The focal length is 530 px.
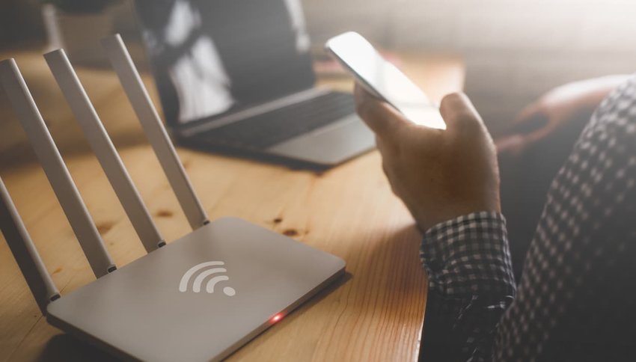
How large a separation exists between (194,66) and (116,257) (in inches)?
15.9

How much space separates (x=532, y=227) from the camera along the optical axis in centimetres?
128

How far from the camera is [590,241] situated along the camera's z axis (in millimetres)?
401

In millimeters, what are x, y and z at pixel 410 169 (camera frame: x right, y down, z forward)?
(101, -13, 572)

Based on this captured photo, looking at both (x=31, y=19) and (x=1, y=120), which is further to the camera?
(x=31, y=19)

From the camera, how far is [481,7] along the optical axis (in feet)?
5.95

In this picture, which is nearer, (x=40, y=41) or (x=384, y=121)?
(x=384, y=121)

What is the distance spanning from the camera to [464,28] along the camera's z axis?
1.82 meters

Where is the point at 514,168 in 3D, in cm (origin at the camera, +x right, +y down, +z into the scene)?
(48, -3, 129)

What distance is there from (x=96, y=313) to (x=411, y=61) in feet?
3.44

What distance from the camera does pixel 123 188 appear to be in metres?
0.49

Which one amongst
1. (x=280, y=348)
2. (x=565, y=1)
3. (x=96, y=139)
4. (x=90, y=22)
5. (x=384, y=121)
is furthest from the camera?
(x=565, y=1)

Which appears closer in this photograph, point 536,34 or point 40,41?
point 40,41

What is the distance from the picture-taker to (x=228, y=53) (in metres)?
0.89

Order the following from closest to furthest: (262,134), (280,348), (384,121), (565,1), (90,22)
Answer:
(280,348) < (384,121) < (262,134) < (90,22) < (565,1)

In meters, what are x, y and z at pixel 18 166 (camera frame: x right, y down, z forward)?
(-0.44, -0.02, 0.78)

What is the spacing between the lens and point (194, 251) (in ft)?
1.63

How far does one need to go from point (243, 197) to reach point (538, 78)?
1588mm

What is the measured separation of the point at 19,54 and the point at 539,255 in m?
1.07

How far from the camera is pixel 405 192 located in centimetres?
59

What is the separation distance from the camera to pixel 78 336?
1.37 feet

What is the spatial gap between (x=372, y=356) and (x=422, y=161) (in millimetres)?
238

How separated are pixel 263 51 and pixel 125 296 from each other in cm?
61
